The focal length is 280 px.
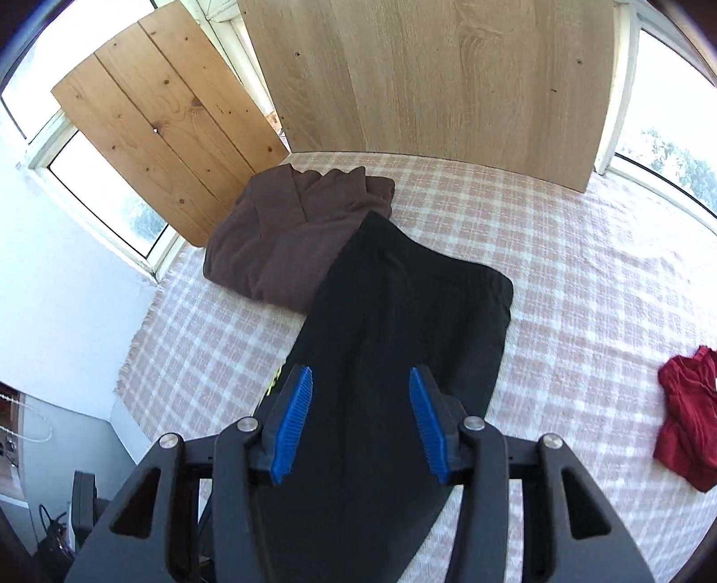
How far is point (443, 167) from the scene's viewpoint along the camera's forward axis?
0.36 meters

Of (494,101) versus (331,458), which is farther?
(494,101)

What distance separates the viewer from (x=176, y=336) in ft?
1.14

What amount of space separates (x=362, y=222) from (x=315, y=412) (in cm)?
19.4

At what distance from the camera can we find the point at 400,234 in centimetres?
28.1

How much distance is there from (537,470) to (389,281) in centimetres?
22.3

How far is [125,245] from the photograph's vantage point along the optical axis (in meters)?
0.38

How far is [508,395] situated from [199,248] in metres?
0.49

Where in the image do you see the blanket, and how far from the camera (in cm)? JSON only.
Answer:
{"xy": [583, 269], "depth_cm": 24.0}

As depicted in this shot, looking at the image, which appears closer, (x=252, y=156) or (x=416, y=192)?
(x=416, y=192)

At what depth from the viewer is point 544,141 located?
0.28 metres

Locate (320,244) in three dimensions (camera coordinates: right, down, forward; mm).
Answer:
(-40, -49, 288)

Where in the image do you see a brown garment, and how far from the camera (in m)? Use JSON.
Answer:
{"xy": [291, 242], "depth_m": 0.300}

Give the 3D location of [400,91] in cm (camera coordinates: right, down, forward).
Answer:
(5.8, -28.1, 31.4)

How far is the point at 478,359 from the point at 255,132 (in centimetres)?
50.4

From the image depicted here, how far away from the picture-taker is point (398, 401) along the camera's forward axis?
21.9 cm

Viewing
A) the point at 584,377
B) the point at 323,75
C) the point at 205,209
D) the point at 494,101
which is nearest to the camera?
the point at 584,377

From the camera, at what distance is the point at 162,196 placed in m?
0.34

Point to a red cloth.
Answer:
[687, 426]

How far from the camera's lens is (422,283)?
0.859 ft
